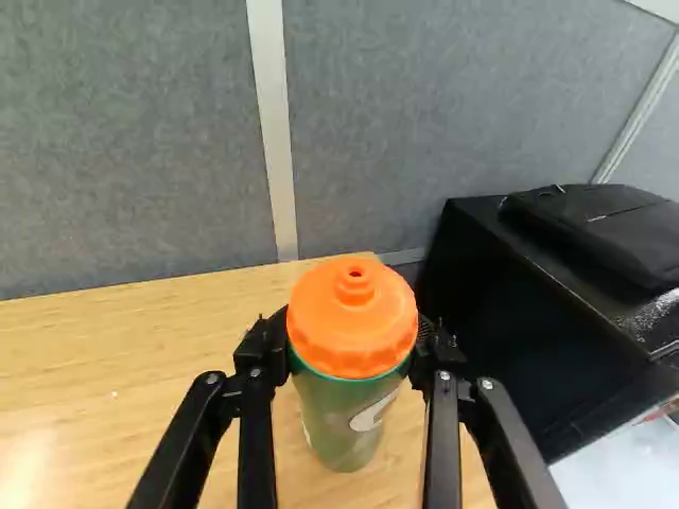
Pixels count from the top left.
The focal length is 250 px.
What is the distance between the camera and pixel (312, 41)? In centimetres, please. The camera is 33.0 centimetres from pixel (312, 41).
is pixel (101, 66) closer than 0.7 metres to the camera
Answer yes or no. Yes
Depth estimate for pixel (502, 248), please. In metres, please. 0.436 metres, roughly.
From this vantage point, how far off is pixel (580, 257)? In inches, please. That's 15.3 inches.
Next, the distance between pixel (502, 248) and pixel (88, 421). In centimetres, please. That's roughly 61.3 centimetres.
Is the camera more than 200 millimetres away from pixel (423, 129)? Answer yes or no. Yes
